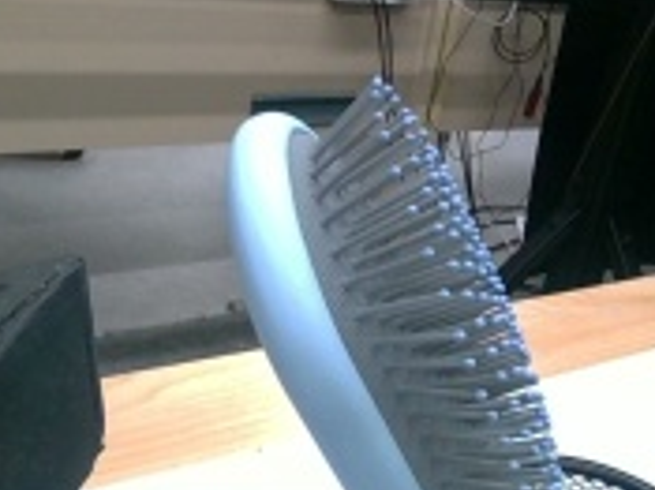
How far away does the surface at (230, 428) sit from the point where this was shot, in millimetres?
approx. 402 millimetres
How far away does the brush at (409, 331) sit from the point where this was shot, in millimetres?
approx. 143 millimetres
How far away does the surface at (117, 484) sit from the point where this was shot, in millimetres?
approx. 343 millimetres
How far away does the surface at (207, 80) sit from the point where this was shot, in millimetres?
approx. 1413 millimetres
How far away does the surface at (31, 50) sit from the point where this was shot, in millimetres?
approx. 1266 millimetres
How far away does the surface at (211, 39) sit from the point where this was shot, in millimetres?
approx. 1371 millimetres
